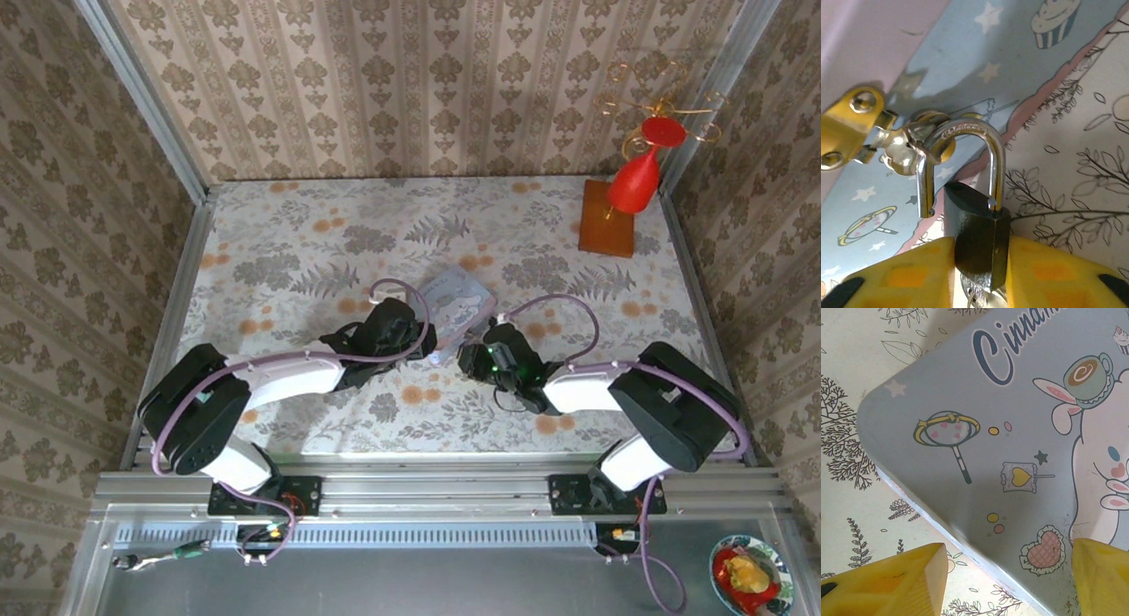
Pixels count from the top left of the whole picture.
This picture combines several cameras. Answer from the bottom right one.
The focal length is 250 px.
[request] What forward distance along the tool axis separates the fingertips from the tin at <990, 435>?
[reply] 1.0 inches.
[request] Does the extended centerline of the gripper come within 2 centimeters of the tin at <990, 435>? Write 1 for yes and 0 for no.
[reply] 0
